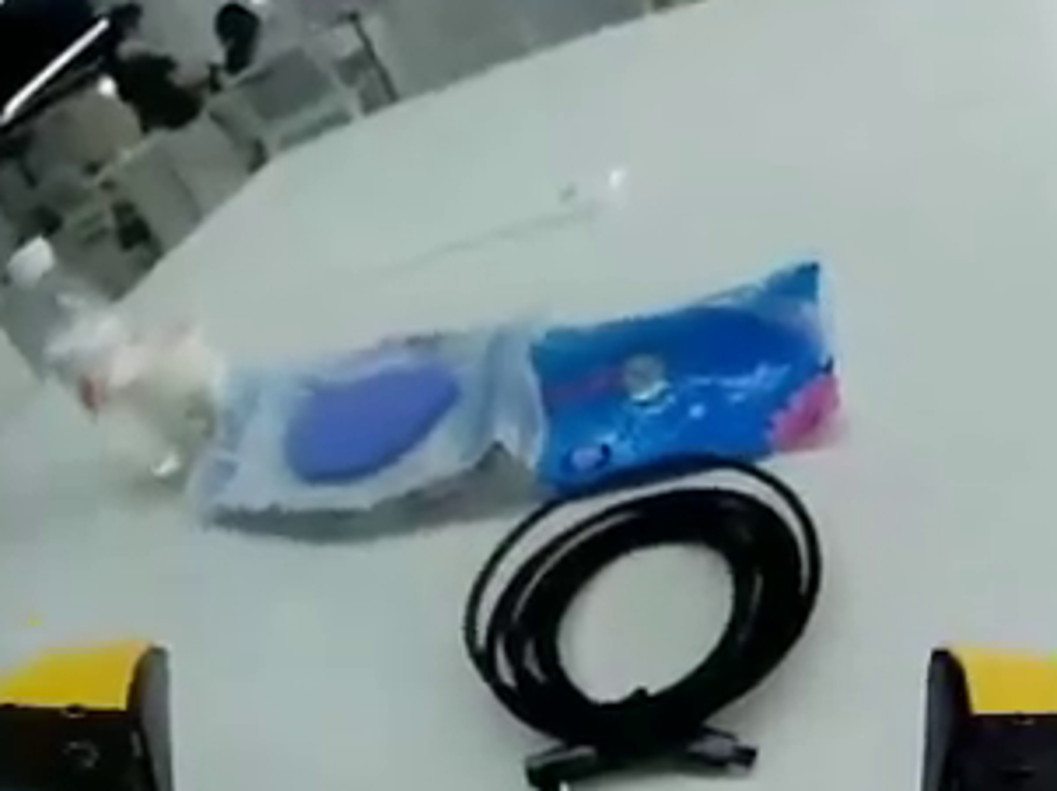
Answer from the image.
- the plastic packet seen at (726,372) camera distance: 29 cm.
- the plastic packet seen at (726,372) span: 12 cm.
